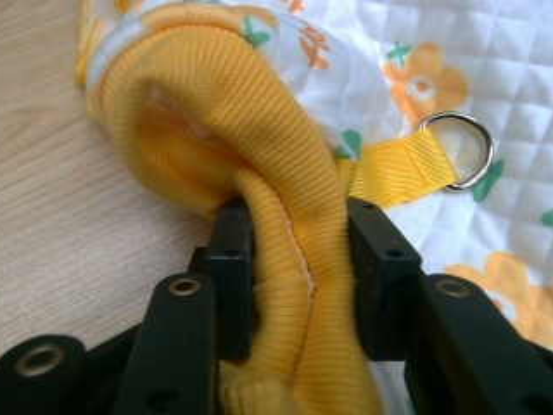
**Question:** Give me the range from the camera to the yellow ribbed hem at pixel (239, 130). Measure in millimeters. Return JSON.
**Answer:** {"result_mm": 75}

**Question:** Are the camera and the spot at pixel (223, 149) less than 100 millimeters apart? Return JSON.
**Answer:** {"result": true}

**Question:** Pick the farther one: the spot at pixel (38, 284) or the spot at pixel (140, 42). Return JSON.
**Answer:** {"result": "spot at pixel (38, 284)"}

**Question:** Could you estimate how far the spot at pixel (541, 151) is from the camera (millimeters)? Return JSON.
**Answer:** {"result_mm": 107}

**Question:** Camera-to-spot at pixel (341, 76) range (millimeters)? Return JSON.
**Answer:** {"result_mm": 91}

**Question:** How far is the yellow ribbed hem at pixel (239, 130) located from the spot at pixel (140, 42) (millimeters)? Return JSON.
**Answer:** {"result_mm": 27}

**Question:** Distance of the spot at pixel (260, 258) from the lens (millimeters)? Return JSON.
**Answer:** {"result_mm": 83}

